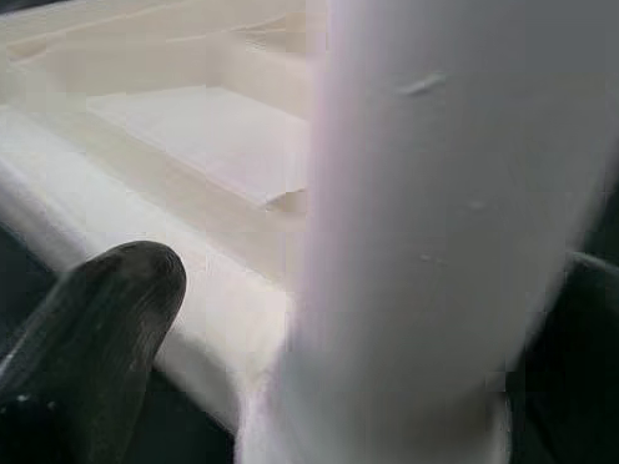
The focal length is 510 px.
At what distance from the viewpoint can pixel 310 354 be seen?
6.6cm

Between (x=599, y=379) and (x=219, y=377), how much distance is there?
67 millimetres

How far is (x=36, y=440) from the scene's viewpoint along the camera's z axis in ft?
0.182

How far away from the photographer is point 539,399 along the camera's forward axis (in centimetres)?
7.4

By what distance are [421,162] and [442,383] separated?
29mm

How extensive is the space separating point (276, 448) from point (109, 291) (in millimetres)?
33

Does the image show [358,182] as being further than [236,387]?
No

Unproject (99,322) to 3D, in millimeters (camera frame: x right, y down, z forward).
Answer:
(-27, 12, 65)

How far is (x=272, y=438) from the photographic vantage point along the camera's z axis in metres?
0.074

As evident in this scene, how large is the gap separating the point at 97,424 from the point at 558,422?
61 mm

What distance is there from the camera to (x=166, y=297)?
85mm

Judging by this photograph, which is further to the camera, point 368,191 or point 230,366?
point 230,366

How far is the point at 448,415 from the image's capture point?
67mm

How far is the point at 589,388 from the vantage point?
6.9 centimetres

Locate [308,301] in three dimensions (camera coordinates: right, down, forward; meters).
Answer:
(0.000, 0.009, 0.063)

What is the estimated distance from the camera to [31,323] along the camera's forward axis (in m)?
0.063

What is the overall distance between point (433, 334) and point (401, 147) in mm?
22

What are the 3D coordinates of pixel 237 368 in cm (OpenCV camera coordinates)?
(-1.4, 2.7, 10.0)

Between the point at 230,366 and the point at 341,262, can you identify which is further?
the point at 230,366

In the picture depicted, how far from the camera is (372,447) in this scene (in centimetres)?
6.8
